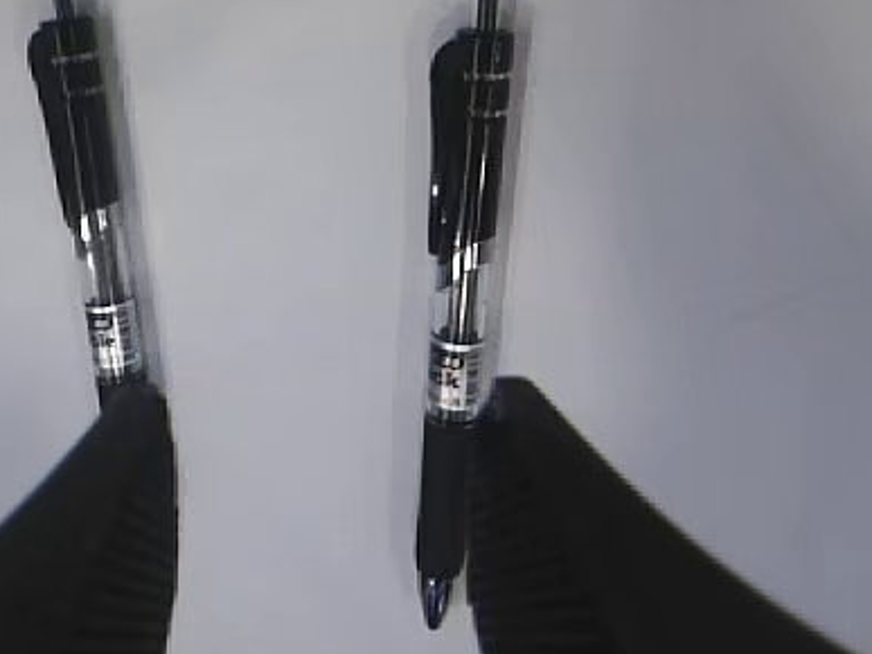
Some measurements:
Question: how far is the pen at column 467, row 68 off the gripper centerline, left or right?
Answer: 3.2cm to the right

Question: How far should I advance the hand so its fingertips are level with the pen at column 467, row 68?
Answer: 10.5cm

